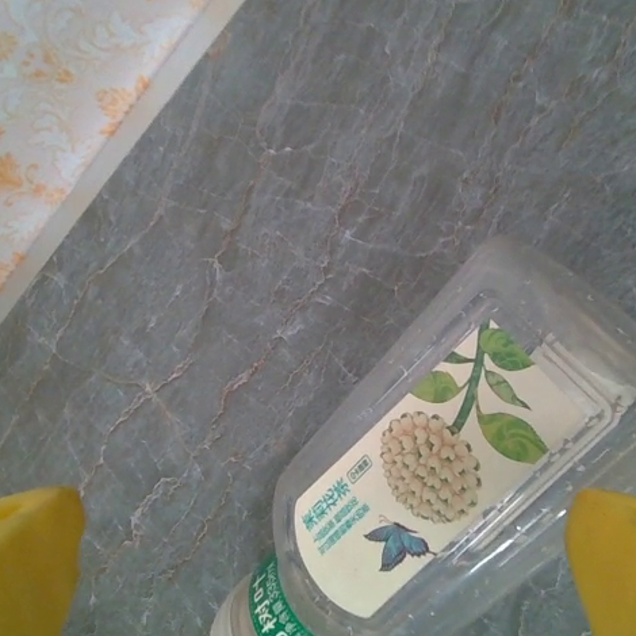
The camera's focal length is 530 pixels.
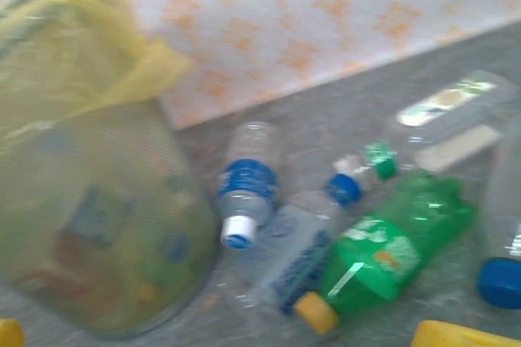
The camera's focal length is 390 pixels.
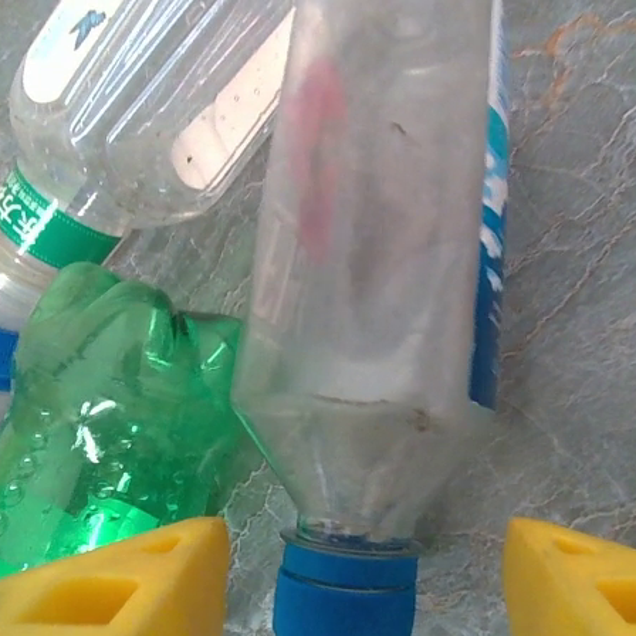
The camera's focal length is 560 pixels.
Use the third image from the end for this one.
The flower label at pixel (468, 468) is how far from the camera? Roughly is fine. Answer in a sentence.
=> From the lens, the flower label at pixel (468, 468) is about 11 cm away.
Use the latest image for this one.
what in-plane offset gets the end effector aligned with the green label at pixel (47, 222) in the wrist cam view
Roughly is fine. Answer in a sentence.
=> In the plane at right angles to the fingers, the tool must move to align with the green label at pixel (47, 222) by 10 cm left and 3 cm up.
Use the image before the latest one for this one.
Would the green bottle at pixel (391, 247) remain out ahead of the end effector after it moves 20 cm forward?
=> No.
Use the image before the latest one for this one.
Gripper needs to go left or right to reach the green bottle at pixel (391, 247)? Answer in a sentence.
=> Relative to the end effector, the green bottle at pixel (391, 247) falls on the right.
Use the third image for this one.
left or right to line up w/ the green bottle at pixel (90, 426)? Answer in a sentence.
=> The green bottle at pixel (90, 426) is positioned to the gripper's left.
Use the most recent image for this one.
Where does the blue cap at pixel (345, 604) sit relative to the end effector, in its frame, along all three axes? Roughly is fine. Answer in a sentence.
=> The gripper-frame move from the fingertips to the blue cap at pixel (345, 604) is 0 cm left, 2 cm down and 0 cm forward.
